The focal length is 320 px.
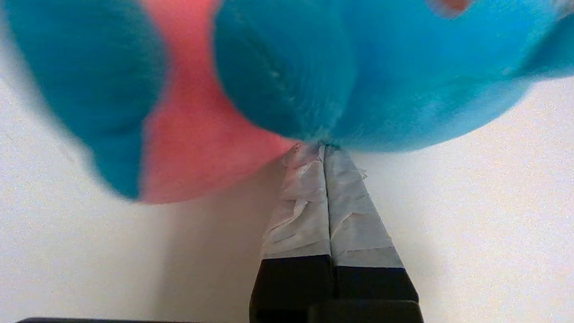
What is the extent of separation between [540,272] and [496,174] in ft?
0.194

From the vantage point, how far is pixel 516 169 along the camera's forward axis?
0.199m

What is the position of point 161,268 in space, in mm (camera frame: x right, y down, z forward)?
(-49, 42, 124)

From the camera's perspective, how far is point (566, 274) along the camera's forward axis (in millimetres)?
176

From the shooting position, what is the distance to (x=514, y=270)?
17.0cm

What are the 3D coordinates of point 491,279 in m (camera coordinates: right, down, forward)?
(0.106, 0.061, 0.163)

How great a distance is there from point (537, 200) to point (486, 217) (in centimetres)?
4.1

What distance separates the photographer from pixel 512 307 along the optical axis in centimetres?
15.9

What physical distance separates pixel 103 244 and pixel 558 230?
24.3cm

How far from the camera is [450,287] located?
15.1cm

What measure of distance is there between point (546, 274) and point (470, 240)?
0.151 feet

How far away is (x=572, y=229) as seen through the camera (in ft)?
0.623

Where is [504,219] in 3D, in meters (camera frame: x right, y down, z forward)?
(0.127, 0.034, 0.185)

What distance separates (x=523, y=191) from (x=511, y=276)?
0.058 m

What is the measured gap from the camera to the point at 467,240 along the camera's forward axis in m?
0.174

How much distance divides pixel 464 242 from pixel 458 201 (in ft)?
0.079

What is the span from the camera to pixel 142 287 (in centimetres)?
12.1

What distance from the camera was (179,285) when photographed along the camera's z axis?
0.122m
